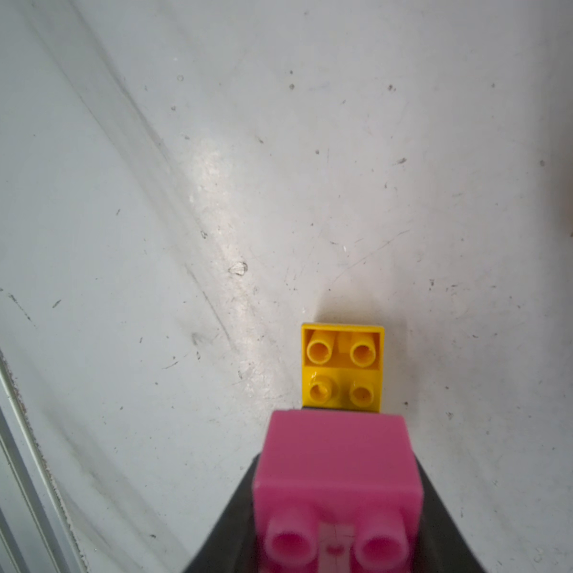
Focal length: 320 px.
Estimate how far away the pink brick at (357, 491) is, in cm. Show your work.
Real size: about 3.4 cm
Edges: (253, 491), (422, 491)
Size in the image = 422 - 253 = 169 px
Distance from the camera = focal length * real size / size in the image = 320 * 3.4 / 169 = 6.4 cm
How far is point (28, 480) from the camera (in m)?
0.179
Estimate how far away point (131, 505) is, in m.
0.175
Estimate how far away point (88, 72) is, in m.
0.126
